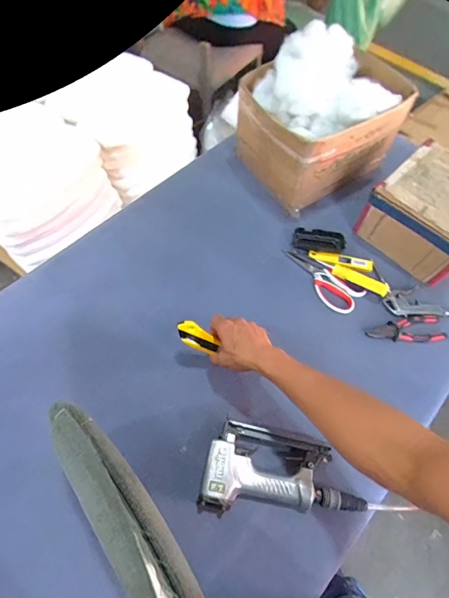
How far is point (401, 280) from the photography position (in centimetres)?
71.4

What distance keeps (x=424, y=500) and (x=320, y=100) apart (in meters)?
0.699

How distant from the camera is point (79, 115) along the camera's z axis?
4.499 ft

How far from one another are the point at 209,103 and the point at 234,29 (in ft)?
1.118

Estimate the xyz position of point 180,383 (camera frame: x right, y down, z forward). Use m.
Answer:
(-0.080, 0.152, 0.616)

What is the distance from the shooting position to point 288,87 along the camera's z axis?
27.72 inches

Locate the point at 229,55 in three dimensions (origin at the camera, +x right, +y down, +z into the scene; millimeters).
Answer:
(26, -1199, 1691)

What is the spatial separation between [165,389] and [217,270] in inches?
11.14

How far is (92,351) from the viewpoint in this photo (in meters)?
0.663

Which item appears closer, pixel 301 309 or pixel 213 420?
pixel 213 420

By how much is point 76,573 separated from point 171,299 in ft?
1.549

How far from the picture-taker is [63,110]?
1387 millimetres

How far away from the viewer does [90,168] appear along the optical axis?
1.271 meters

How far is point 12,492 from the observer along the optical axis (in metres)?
0.547

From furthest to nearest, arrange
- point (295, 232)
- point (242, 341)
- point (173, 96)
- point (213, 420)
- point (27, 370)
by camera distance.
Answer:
1. point (173, 96)
2. point (295, 232)
3. point (27, 370)
4. point (213, 420)
5. point (242, 341)

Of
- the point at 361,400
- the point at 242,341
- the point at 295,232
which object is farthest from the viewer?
the point at 295,232

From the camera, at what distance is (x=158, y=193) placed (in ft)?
2.941

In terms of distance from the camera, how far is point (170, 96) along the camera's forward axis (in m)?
1.459

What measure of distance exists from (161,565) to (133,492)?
0.074 metres

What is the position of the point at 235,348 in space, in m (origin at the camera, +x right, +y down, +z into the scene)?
(0.016, 0.075, 0.518)

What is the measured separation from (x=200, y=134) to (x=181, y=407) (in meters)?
1.548

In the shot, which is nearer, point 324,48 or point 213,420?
point 213,420

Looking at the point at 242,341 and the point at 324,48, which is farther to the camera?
the point at 324,48
